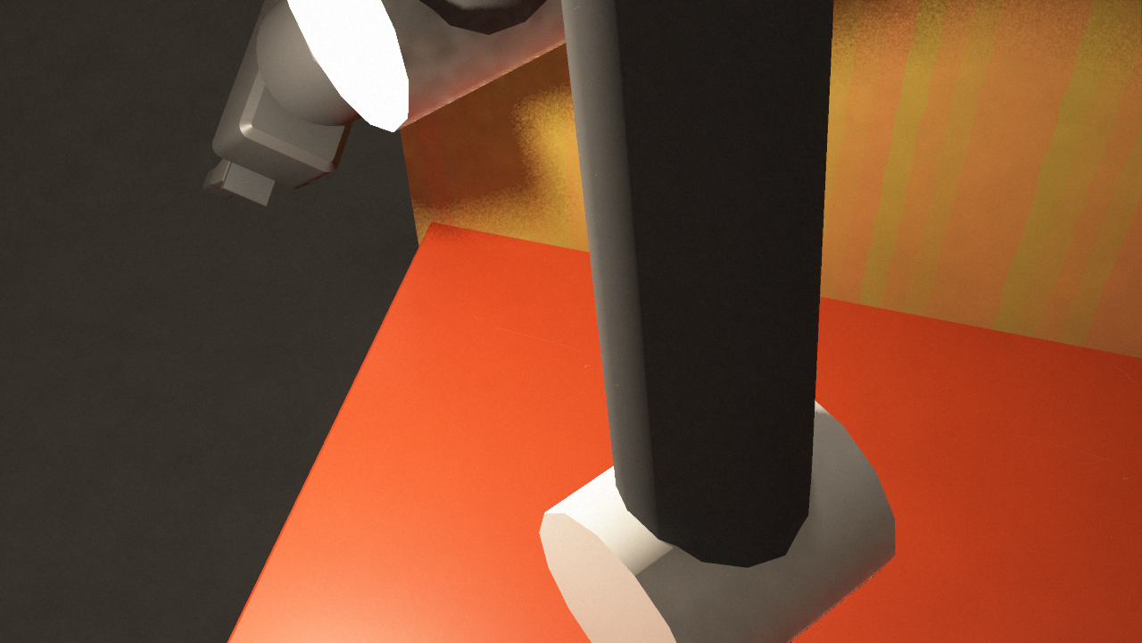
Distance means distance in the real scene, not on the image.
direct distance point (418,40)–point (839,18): 28 centimeters.
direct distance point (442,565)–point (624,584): 26 centimeters.
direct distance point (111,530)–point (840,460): 121 centimeters.
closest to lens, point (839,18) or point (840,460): Point (840,460).
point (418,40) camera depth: 45 centimeters.
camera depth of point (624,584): 46 centimeters.
